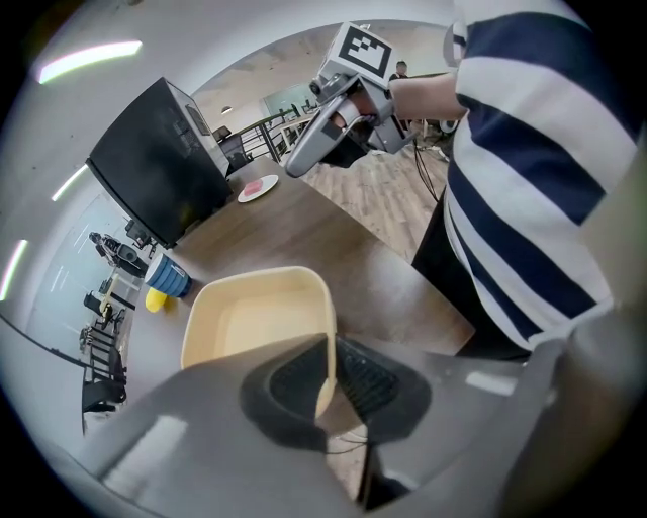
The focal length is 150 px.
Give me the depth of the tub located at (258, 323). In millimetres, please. 163
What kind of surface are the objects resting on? A brown wooden tabletop
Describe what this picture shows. A fisheye view of a gripper at the edge of a cream plastic basin on a wooden table, with a microwave-like black appliance, a plate and a blue container nearby, and a person in a striped shirt holding another gripper.
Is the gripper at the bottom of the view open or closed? It looks closed on the rim of something, with its dark fingertips on either side of it.
